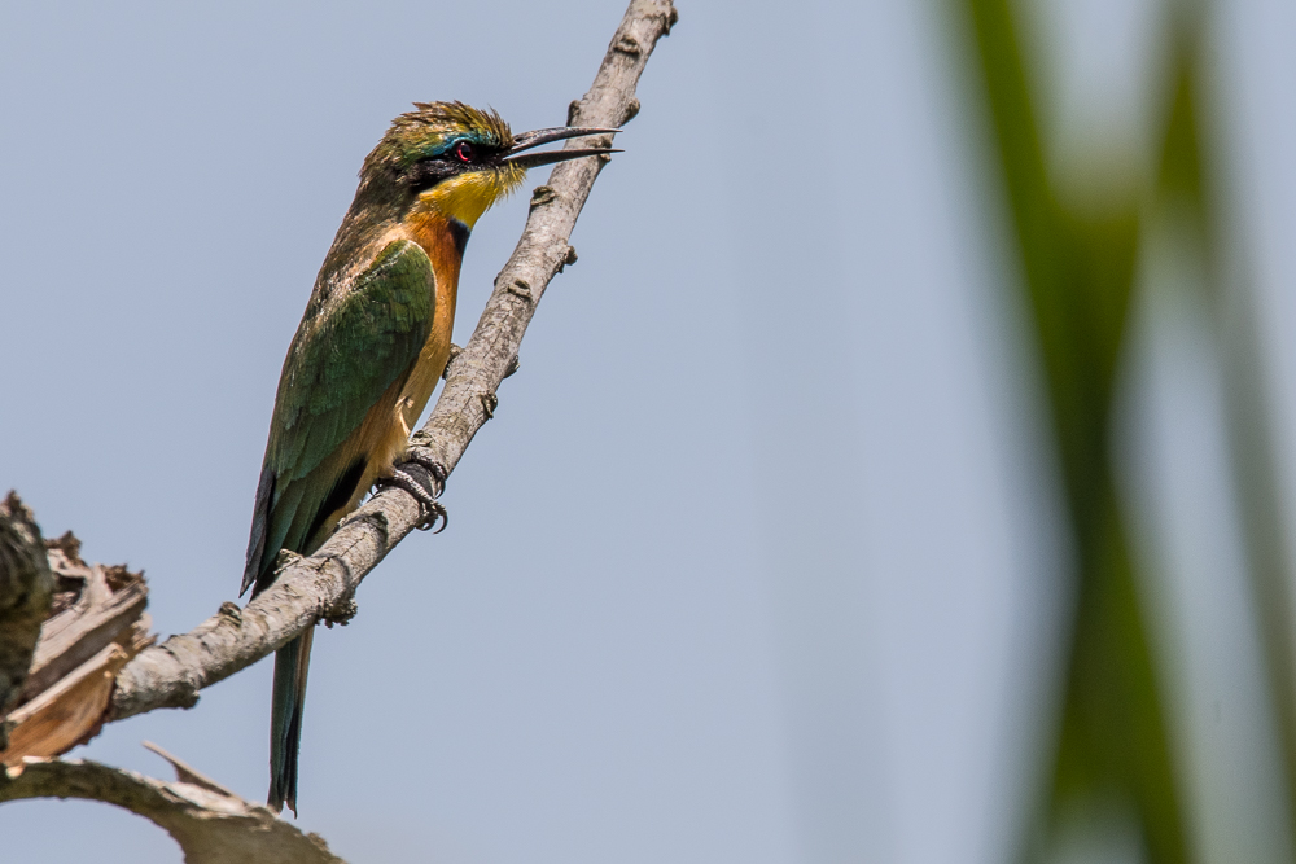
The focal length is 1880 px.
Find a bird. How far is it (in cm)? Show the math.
Position in the image: (375, 355)
Edge pixels: (271, 806), (468, 106)
Size in pixels = sqrt((468 - 271)**2 + (806 - 106)**2) = 727 px
True size ~ 15.8 cm
Depth = focal length * true size / size in pixels = 1880 * 15.8 / 727 = 40.9 cm
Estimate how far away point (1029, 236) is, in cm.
16.8
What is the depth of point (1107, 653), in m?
0.168
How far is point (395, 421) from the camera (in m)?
0.394
